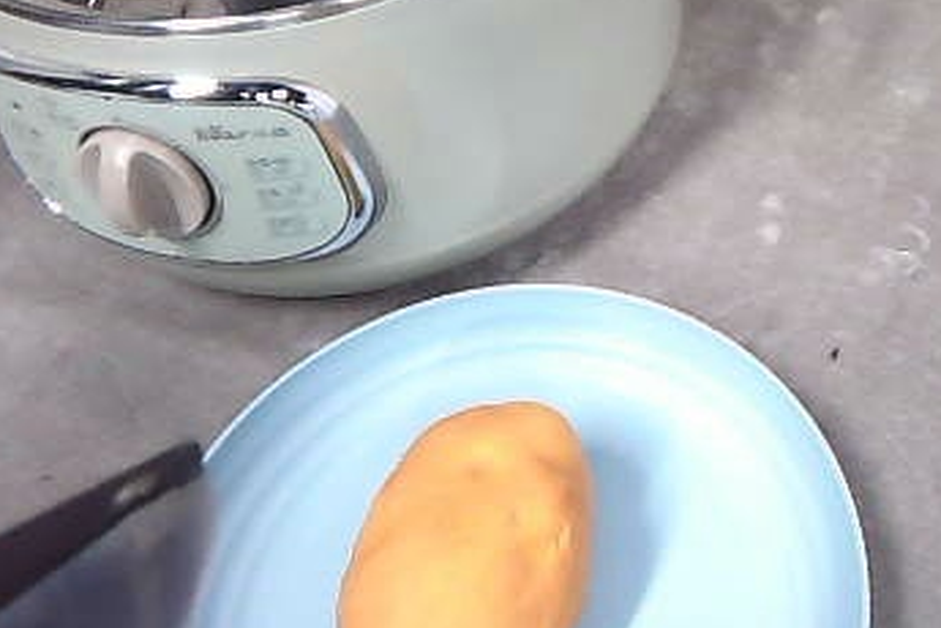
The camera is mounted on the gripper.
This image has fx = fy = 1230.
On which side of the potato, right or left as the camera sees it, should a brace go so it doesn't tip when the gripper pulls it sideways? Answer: right
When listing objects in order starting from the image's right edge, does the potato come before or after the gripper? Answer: after
